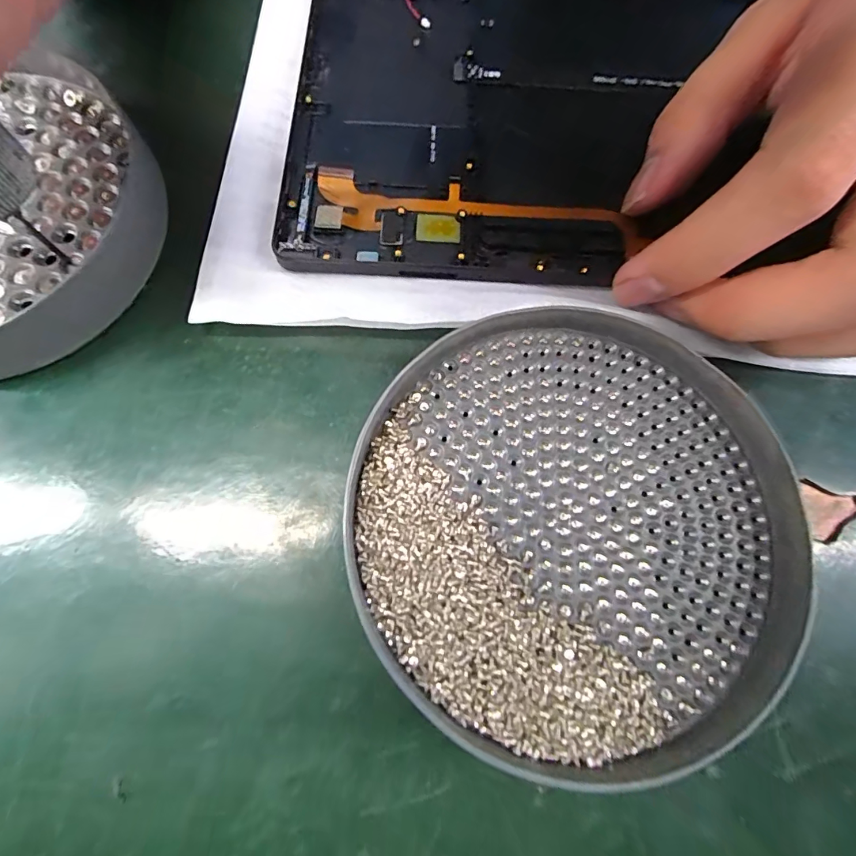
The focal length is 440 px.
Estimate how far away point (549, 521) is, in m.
0.111
